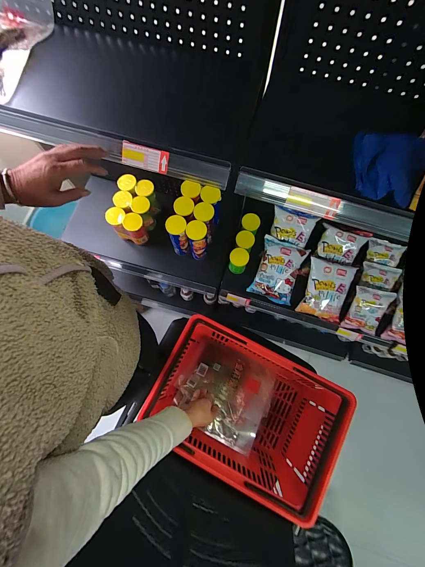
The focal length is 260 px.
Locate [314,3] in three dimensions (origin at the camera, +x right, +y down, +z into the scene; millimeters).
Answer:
(165, -453, 421)

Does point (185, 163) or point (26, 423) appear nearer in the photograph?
point (26, 423)

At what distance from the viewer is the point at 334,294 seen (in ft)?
3.06

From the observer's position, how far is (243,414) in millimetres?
769

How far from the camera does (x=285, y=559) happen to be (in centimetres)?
57.8

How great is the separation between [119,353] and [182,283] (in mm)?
620

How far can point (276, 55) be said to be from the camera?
0.51 m

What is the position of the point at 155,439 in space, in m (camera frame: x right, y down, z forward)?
(-0.100, 0.275, 0.460)

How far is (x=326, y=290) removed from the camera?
36.72 inches

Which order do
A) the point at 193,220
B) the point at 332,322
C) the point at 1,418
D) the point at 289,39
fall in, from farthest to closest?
the point at 332,322 → the point at 193,220 → the point at 289,39 → the point at 1,418

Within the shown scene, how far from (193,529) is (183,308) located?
84.8 centimetres

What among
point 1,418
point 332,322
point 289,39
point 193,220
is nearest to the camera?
point 1,418

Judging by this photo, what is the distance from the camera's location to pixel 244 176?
478 millimetres

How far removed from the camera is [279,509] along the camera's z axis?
594mm

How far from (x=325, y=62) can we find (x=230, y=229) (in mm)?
598

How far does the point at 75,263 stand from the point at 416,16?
0.63 m

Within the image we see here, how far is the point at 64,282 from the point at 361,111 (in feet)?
2.16

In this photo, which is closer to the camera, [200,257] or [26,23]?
[26,23]

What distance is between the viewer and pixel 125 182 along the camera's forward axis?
963mm

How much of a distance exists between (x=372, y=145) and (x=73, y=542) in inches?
27.32

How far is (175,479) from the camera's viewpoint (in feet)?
2.27

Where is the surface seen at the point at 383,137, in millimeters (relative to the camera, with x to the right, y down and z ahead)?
(314, -267, 479)

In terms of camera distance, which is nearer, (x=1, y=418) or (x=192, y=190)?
(x=1, y=418)
